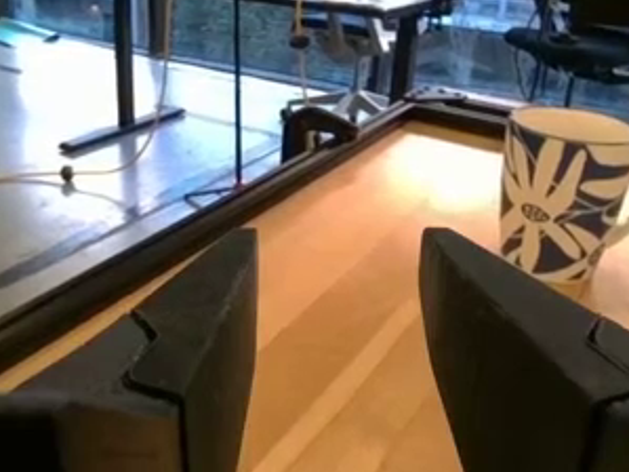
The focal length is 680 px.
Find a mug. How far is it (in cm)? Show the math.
Pixel: (577, 152)
Endpoints: (586, 277), (595, 115)
Size in the image = √((595 - 586)² + (277 - 115)²) = 162 px
True size ≈ 11.4 cm
Depth = focal length × true size / size in the image = 680 × 11.4 / 162 = 47.9 cm
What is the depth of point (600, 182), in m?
0.443
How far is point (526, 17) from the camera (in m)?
3.135
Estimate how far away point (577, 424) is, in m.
0.061
